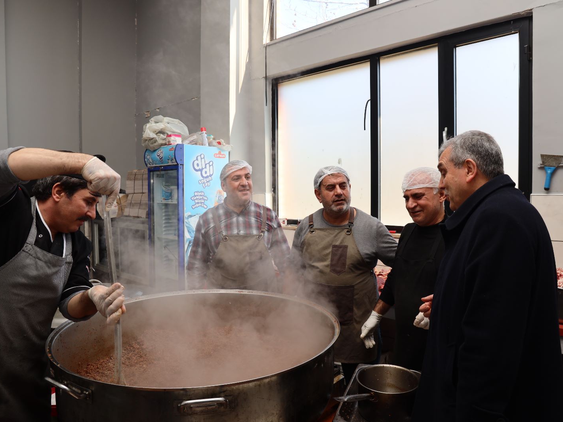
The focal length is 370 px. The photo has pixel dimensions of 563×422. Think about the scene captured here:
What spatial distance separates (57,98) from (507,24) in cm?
594

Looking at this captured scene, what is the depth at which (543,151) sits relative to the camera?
9.29ft

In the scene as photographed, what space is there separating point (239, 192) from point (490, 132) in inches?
91.7

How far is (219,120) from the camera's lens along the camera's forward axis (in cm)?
493

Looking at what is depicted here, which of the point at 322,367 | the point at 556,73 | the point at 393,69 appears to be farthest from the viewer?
the point at 393,69

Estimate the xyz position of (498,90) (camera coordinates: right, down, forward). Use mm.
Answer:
(1914, -1064, 3208)

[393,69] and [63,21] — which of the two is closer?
[393,69]

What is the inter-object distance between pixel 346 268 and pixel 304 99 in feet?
9.44

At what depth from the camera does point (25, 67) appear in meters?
5.37

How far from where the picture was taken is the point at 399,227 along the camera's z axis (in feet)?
12.6

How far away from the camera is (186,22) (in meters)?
5.60

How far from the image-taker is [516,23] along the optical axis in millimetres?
3008

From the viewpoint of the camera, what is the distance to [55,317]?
2.40m

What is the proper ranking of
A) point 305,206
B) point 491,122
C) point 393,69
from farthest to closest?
1. point 305,206
2. point 393,69
3. point 491,122

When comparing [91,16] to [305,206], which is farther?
[91,16]

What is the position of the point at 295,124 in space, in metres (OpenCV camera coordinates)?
(0.18, -1.10, 4.70)

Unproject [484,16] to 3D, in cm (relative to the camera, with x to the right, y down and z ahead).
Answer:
(173, -165, 310)

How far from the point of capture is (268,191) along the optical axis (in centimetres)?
482

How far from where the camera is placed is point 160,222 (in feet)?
16.3

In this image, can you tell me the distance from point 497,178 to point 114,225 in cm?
562

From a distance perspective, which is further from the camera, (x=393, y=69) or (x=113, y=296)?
(x=393, y=69)

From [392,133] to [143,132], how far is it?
14.5ft

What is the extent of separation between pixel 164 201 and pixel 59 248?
3.37 m
